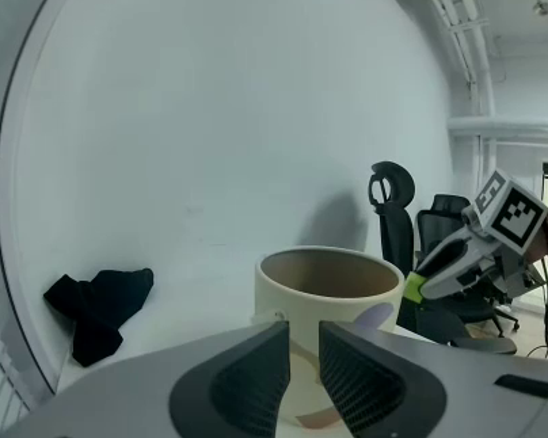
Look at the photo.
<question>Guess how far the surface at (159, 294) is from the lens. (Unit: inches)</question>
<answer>19.2 in.</answer>
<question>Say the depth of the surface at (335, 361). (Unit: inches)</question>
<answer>Close to 3.3 in.</answer>
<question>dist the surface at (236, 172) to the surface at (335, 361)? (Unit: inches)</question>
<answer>Straight line: 22.8 in.</answer>
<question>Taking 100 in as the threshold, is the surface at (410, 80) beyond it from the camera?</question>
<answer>No</answer>
